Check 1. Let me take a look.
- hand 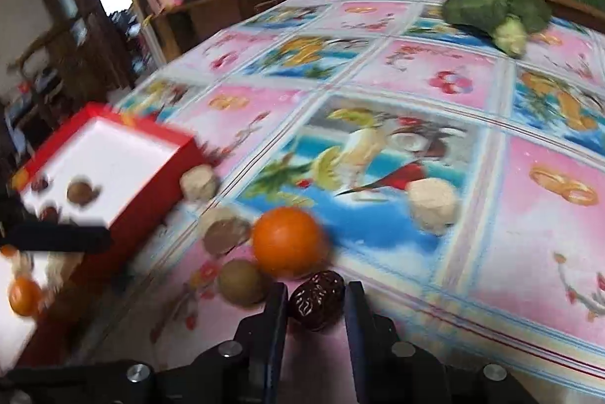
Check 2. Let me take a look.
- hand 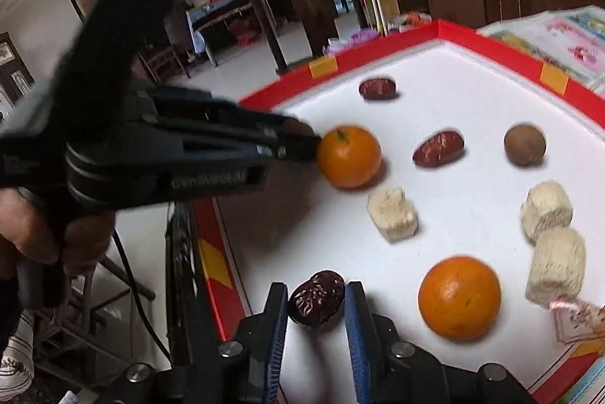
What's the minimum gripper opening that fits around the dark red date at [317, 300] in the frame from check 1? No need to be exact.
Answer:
Around 1 in across.
